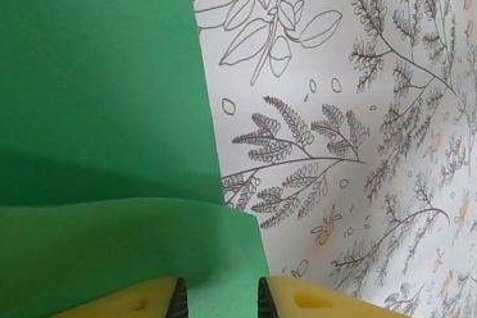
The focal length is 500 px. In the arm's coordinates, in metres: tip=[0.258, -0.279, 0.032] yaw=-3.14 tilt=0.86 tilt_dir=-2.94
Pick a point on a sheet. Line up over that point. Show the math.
Sheet: at (5, 90)
Going straight down, the gripper lands at: (199, 284)
Error right in the image ≈ -0.029 m
Error up in the image ≈ 0.044 m
Image right, in the arm's axes = (cos(yaw), sin(yaw)) = (cos(-3.14), sin(-3.14)) = (-1.000, -0.002)
Image up, in the arm's axes = (-sin(yaw), cos(yaw)) = (0.002, -1.000)
Move = error right · image right + error up · image up = -0.029 · (-1.000, -0.002) + 0.044 · (0.002, -1.000) = (0.029, -0.044) m
Goal = tip + move = (0.258, -0.279) + (0.029, -0.044) = (0.287, -0.323) m
Length of the move = √(0.029² + (-0.044)²) = 0.053 m
Lined up before the move (within 0.02 m)? 0.053 ≥ 0.02, so no
